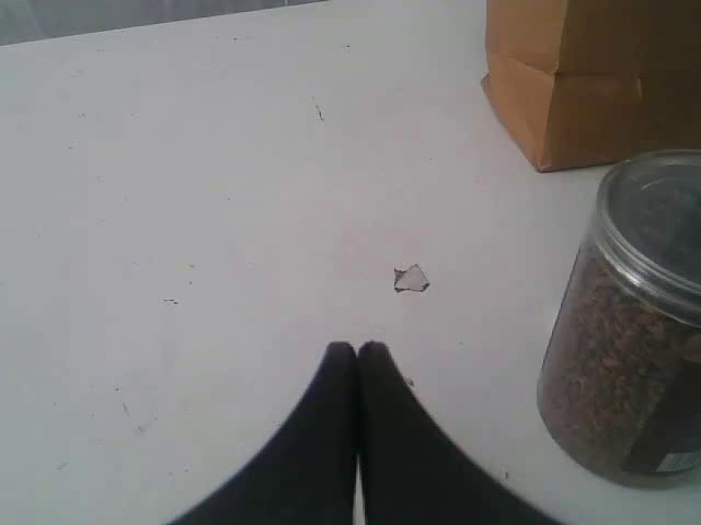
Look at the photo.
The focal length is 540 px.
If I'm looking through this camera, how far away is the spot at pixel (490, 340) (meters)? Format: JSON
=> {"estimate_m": 0.278}
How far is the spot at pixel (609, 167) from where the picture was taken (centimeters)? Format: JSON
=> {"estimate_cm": 37.8}
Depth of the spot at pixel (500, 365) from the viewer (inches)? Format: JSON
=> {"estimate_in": 10.5}
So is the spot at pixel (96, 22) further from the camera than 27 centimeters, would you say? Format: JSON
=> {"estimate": true}
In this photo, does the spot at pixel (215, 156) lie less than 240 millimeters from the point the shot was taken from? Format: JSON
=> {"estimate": false}
